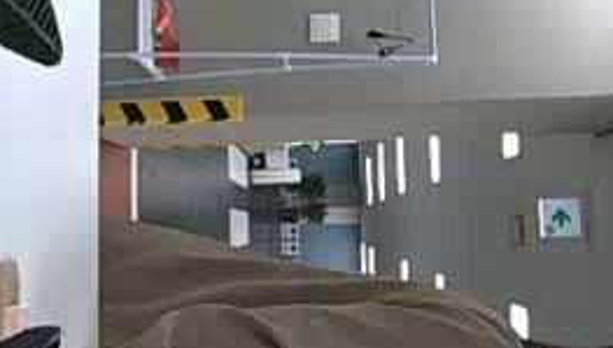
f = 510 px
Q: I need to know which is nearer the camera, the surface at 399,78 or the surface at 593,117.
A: The surface at 399,78, by the look of it.
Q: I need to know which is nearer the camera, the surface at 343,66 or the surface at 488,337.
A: The surface at 488,337, by the look of it.
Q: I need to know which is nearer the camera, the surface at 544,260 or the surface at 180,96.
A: The surface at 180,96, by the look of it.
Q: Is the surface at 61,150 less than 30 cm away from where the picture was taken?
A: no
